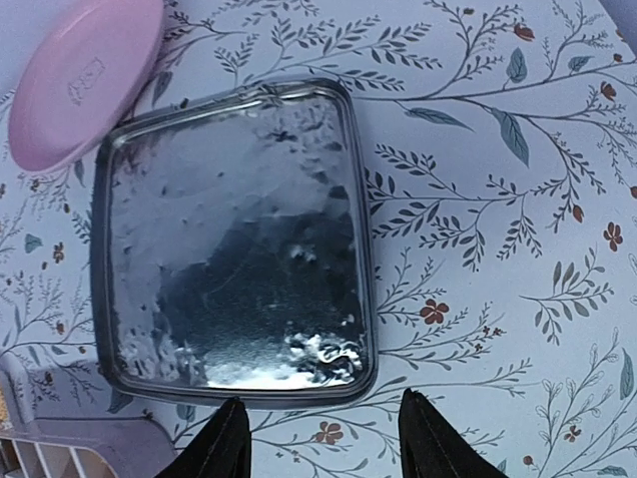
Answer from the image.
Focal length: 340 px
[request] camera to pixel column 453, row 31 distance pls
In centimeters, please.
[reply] about 18.8 cm
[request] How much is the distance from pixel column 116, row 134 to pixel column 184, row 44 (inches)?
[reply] about 3.4 in
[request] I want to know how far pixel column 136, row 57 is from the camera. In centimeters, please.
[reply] about 22.2 cm
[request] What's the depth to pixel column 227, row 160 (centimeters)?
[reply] about 20.1 cm
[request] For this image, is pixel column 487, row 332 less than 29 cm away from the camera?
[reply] yes
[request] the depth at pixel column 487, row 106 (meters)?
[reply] about 0.179 m
